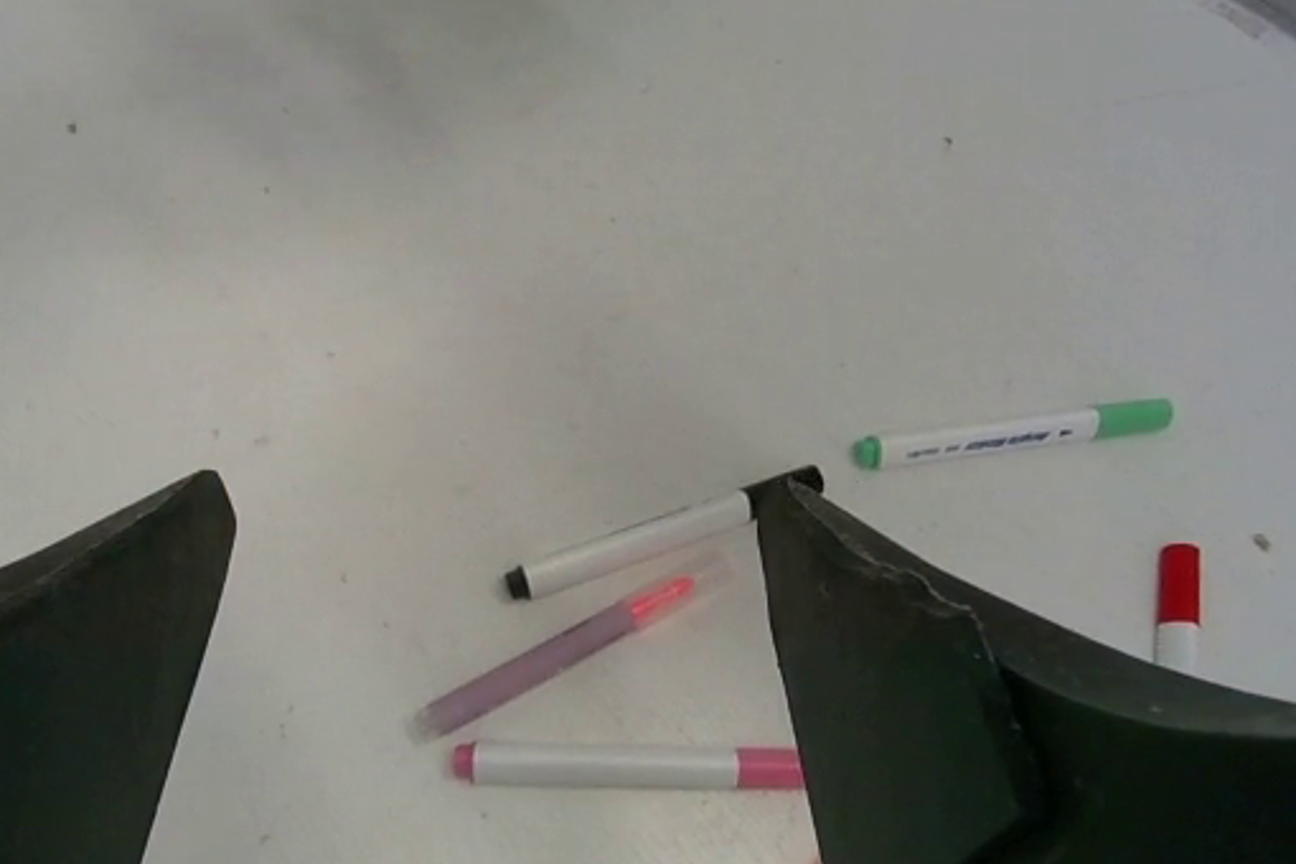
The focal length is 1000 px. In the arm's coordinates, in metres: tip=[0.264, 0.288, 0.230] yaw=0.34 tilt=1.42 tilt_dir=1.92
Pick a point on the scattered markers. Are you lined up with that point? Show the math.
Scattered markers: at (623, 766)
Where the gripper would land if lowered vertically: (530, 763)
Offset right in the picture ~ 0.031 m
Offset up in the picture ~ 0.000 m
Picture right, in the arm's axes = (cos(yaw), sin(yaw)) = (cos(0.34), sin(0.34)) = (0.943, 0.333)
Picture up, in the arm's axes = (-sin(yaw), cos(yaw)) = (-0.333, 0.943)
Move = offset right * picture right + offset up * picture up = 0.031 * (0.943, 0.333) + 0.000 * (-0.333, 0.943) = (0.029, 0.010) m
Goal = tip + move = (0.264, 0.288) + (0.029, 0.010) = (0.293, 0.298) m
Length of the move = sqrt(0.029**2 + 0.010**2) = 0.031 m
Lined up (within 0.02 m)? 0.031 >= 0.02, so no
